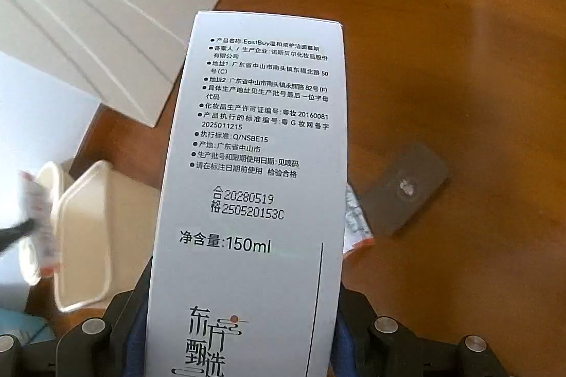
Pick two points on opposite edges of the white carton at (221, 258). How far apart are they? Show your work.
Real size ≈ 5.3 cm
Edge pixels: (154, 252), (340, 269)
Size in pixels = sqrt((340 - 154)^2 + (269 - 252)^2) = 187 px
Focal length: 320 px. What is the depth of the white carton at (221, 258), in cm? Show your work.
Depth = focal length * real size / size in pixels = 320 * 5.3 / 187 = 9.1 cm
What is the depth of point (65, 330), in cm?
92.7
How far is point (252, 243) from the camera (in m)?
0.09
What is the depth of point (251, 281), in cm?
8.3
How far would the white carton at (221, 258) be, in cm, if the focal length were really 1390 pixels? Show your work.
Depth = focal length * real size / size in pixels = 1390 * 5.3 / 187 = 39.4 cm
